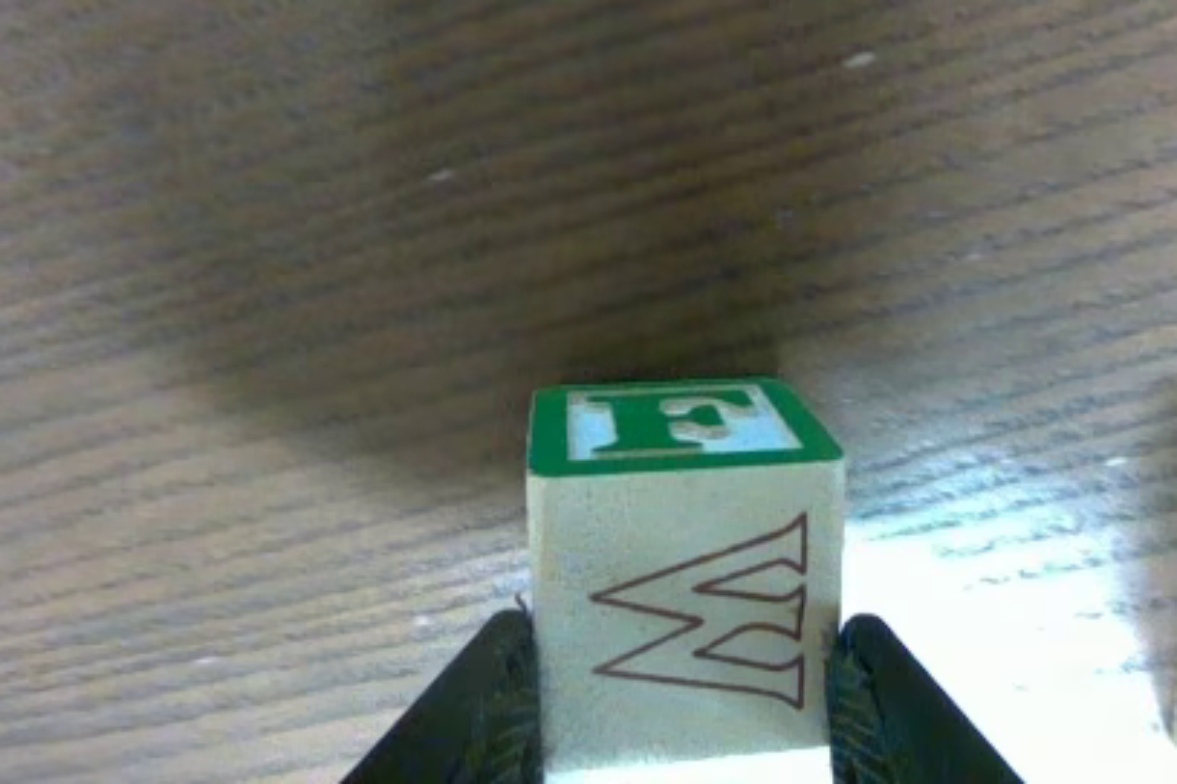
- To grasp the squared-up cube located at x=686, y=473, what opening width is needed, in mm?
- 29 millimeters
